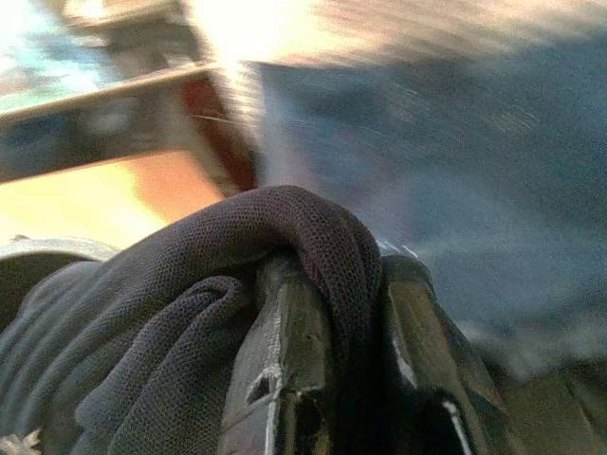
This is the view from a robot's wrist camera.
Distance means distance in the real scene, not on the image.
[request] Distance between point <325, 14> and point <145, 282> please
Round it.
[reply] 15 cm
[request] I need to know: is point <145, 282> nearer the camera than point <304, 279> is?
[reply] no
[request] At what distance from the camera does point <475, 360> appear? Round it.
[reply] 6 cm
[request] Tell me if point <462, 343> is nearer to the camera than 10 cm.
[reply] yes
